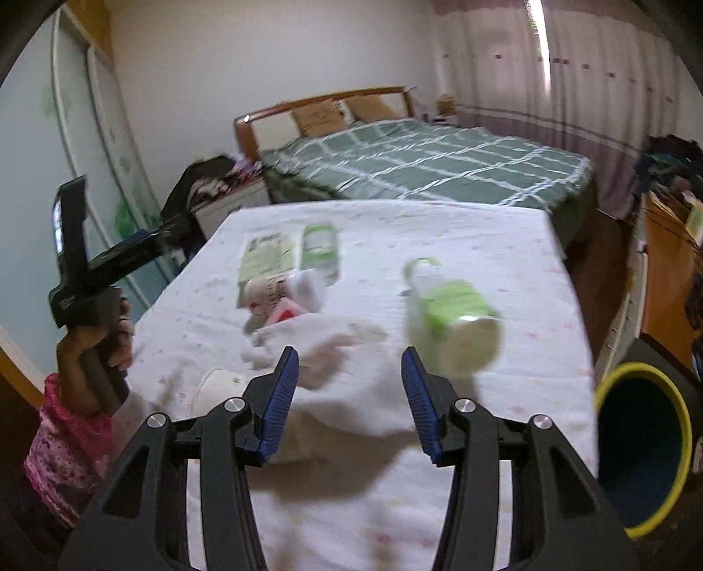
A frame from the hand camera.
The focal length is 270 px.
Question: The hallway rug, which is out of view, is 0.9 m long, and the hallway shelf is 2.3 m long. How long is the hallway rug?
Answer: The hallway rug is 0.9 m long.

Question: Point (x=496, y=175) closer than point (x=466, y=294)? Reply YES or NO.
Answer: NO

Question: Distance to point (x=353, y=237) exceeds distance to point (x=386, y=400) by how much?
Answer: About 25.4 centimeters

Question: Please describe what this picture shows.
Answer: Two black gripper jaws reach over a white-covered table holding bottles, containers and crumpled white material in a bedroom, while a hand on the left holds a black device.

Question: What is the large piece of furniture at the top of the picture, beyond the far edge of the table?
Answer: It is a bed.

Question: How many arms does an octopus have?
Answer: An octopus has eight arms.

